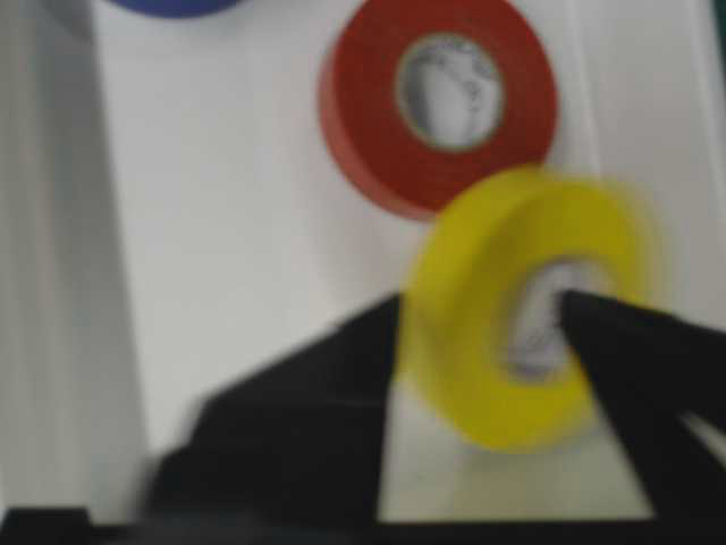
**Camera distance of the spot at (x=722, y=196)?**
22.6 centimetres

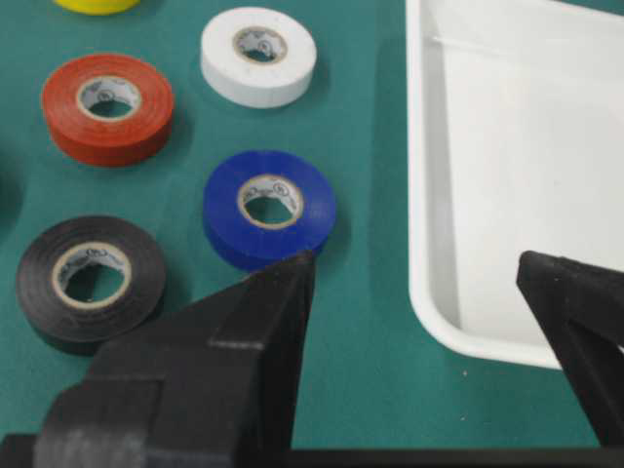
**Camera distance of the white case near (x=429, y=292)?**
31.4 centimetres

